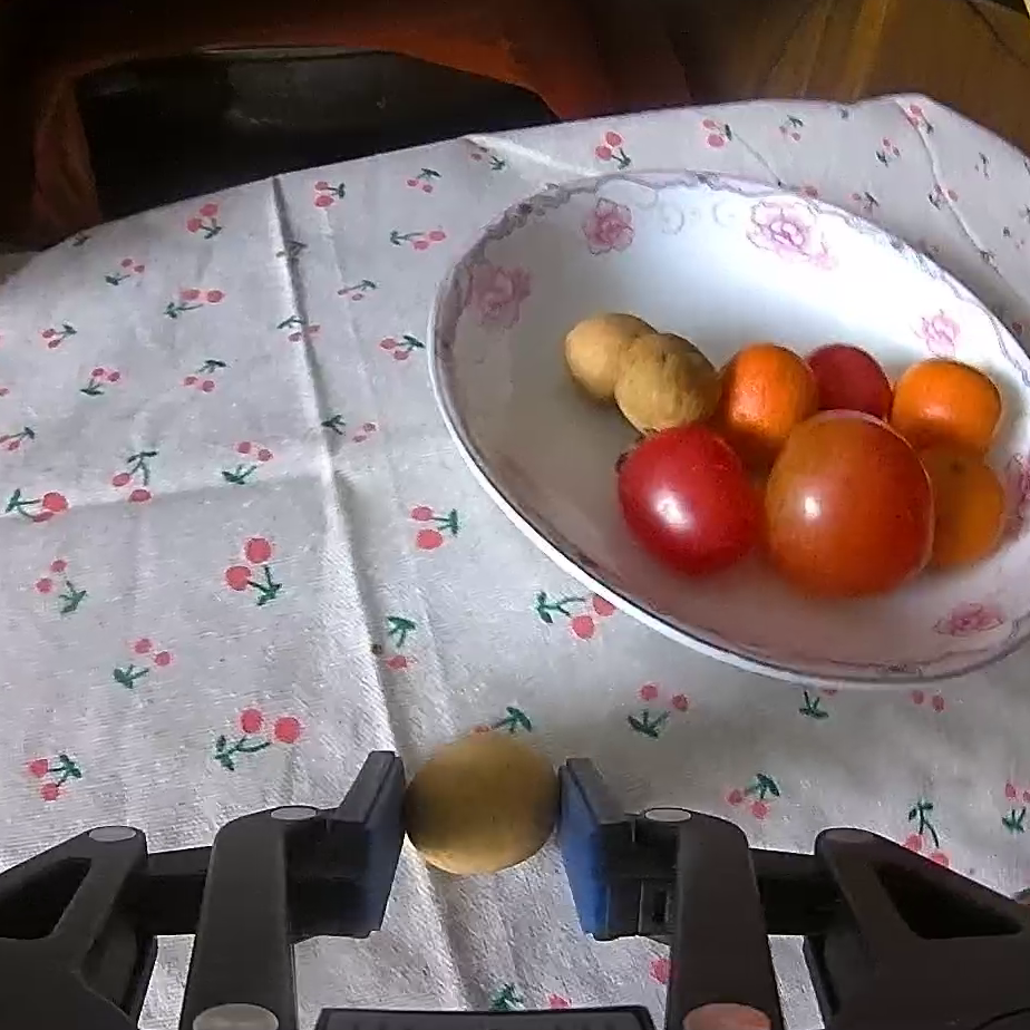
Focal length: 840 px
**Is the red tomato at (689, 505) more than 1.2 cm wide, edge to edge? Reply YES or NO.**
YES

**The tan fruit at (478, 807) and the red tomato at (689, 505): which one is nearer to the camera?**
the tan fruit

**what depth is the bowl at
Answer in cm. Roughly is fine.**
25 cm

